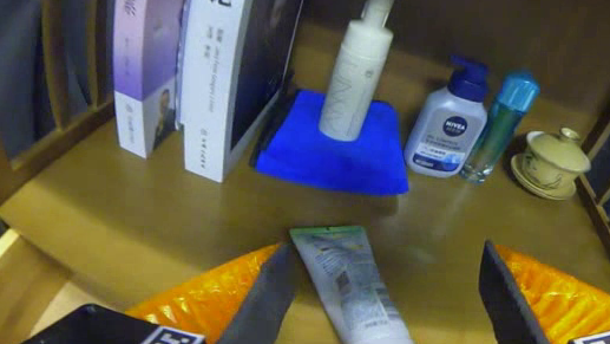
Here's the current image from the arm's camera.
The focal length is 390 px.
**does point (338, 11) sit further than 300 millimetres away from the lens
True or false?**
true

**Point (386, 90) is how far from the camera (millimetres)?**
Looks like 438 millimetres.

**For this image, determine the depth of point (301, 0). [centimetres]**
The camera is 34 centimetres from point (301, 0).

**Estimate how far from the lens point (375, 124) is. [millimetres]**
Close to 398 millimetres.

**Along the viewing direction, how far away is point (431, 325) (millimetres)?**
Depth: 239 millimetres.

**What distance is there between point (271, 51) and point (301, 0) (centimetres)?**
approx 7 centimetres

